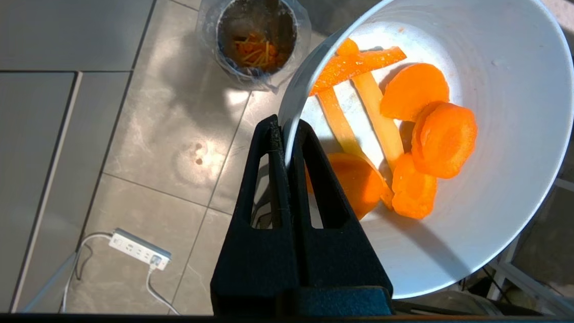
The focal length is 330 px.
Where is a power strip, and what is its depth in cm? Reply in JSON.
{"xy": [126, 242], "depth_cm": 111.6}
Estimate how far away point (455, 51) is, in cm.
14.2
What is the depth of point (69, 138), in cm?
68.5
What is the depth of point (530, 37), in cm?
12.1
